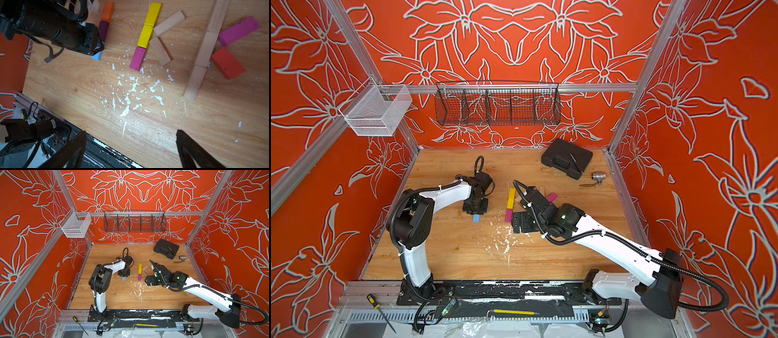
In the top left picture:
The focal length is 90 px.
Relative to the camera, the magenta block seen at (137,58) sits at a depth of 26.9 cm.
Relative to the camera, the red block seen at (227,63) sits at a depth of 20.0 cm.
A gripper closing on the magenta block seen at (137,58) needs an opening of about 3.2 cm.
